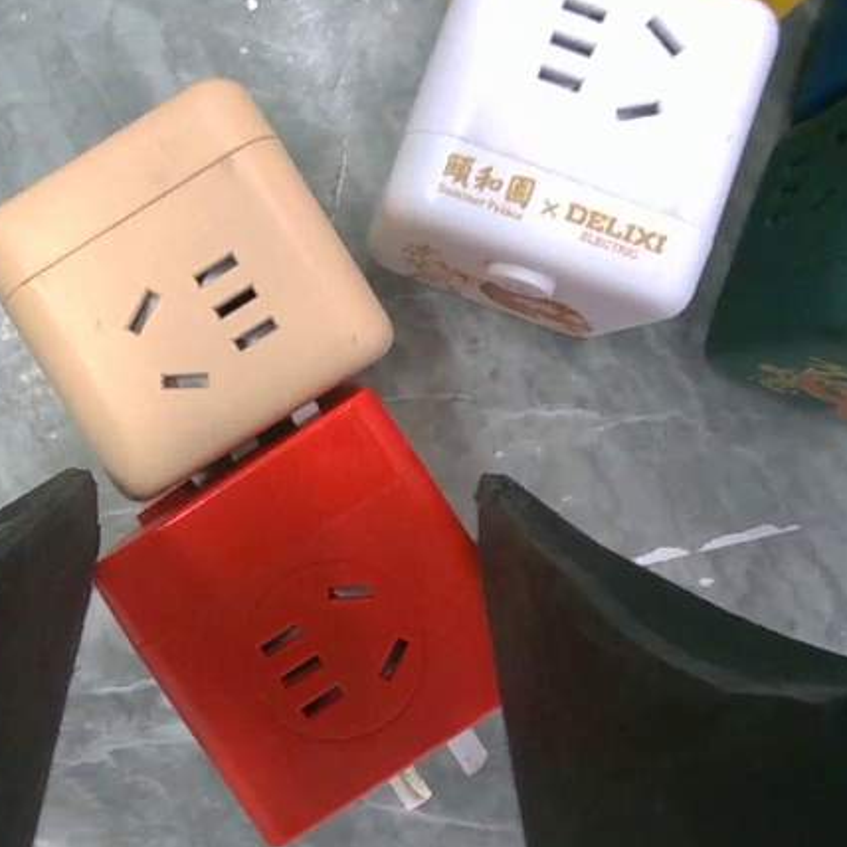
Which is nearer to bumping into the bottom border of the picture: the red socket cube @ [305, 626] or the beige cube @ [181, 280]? The red socket cube
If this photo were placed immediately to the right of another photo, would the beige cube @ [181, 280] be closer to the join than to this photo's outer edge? Yes
